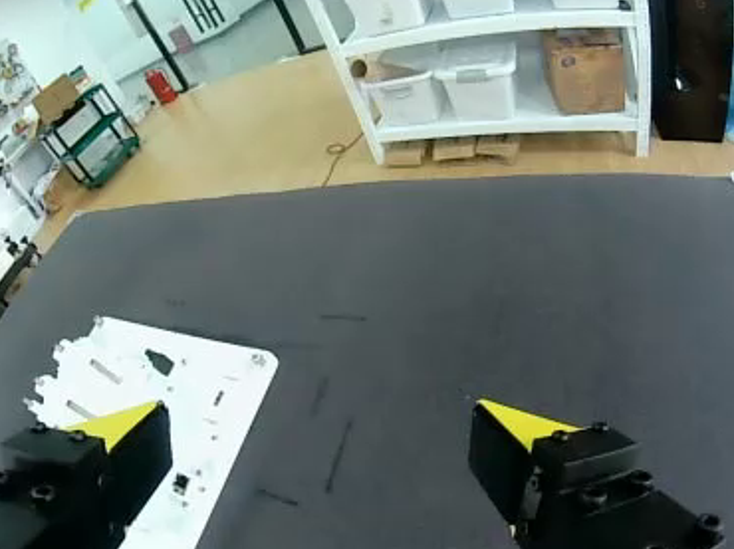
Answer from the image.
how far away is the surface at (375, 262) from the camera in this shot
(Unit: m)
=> 0.394 m
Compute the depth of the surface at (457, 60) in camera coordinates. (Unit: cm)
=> 131.4 cm
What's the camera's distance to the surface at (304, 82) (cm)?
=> 252.1 cm
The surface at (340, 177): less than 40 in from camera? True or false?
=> false
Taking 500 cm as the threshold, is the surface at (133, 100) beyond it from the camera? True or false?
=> false
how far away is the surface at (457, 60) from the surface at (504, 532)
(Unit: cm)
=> 144.4 cm
